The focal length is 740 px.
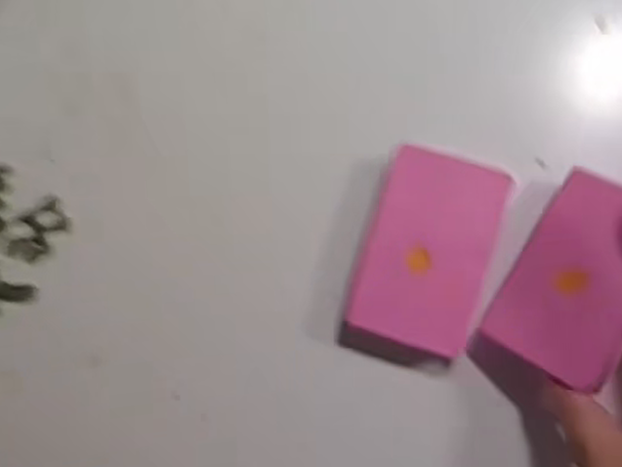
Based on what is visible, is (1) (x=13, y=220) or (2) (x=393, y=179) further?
(1) (x=13, y=220)

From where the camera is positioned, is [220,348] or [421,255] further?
[220,348]

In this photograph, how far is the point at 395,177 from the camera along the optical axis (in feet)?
0.85

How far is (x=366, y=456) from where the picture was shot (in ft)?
0.90

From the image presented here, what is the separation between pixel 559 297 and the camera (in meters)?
0.24

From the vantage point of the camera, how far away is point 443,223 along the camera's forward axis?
0.26 metres

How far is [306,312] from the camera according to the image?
282 millimetres

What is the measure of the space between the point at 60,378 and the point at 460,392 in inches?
6.02

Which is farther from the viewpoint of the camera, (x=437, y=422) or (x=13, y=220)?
(x=13, y=220)

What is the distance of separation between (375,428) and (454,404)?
0.102ft

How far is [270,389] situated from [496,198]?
0.11 meters

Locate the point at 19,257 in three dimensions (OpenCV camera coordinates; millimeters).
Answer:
(-109, 10, 303)

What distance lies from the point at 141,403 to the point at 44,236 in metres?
0.07

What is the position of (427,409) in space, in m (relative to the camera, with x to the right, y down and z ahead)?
(0.043, 0.065, 0.268)

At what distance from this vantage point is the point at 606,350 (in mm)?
224

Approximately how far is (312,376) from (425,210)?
0.08 metres

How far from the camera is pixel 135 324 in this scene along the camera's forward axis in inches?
11.66

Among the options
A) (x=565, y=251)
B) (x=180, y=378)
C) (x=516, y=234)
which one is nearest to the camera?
(x=565, y=251)

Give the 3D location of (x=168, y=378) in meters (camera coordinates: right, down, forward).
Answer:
(-0.053, 0.056, 0.293)

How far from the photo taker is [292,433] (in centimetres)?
28.2

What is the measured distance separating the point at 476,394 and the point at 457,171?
0.08 m

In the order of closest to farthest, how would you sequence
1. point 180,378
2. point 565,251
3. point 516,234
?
point 565,251 → point 516,234 → point 180,378

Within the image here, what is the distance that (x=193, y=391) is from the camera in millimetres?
291
